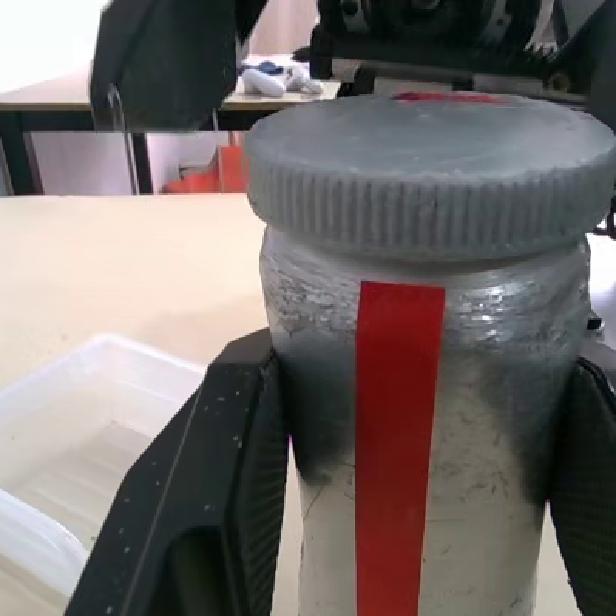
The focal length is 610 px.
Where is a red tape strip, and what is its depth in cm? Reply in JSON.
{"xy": [402, 317], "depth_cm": 6.8}
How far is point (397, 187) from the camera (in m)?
0.062
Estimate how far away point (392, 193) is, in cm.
6.2
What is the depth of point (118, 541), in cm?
6.1
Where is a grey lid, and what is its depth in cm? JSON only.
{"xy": [504, 175], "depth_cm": 6.3}
